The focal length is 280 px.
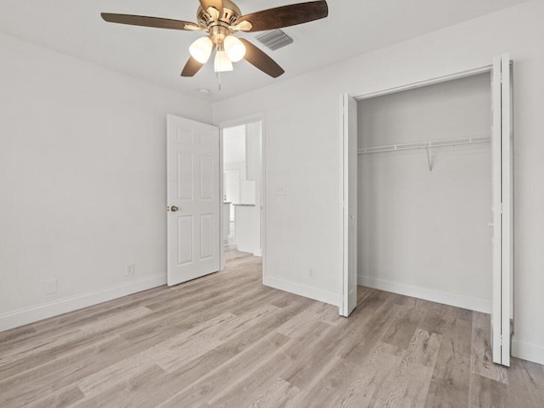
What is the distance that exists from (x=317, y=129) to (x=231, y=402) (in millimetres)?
2661

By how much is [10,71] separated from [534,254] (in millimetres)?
4540

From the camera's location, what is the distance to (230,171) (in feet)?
33.3

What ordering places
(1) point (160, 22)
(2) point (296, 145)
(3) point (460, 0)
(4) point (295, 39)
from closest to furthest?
(1) point (160, 22) < (3) point (460, 0) < (4) point (295, 39) < (2) point (296, 145)

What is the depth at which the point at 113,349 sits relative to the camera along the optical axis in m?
2.13

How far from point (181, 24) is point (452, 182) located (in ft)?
9.69

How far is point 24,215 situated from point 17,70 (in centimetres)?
133

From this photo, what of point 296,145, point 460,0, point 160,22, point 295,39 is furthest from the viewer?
point 296,145

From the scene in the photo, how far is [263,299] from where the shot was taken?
3.16 metres

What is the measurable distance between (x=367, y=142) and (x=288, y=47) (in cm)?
156

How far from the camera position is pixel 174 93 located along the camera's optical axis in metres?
3.73

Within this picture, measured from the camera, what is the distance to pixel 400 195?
11.0 feet

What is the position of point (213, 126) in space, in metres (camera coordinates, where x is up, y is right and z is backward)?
(1.15, -0.87, -4.08)

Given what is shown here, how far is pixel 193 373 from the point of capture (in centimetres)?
185

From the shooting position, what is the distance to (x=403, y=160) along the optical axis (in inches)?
131

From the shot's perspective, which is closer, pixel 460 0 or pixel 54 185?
pixel 460 0

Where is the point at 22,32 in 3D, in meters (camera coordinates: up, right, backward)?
(1.50, -2.19, -2.37)

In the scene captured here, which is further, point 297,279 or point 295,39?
point 297,279

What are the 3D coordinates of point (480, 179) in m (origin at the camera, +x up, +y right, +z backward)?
(0.25, 2.10, -2.86)

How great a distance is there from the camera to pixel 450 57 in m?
2.42

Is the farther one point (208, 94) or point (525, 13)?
point (208, 94)

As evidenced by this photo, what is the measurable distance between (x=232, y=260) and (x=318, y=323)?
2.64 meters

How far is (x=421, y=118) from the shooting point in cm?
318
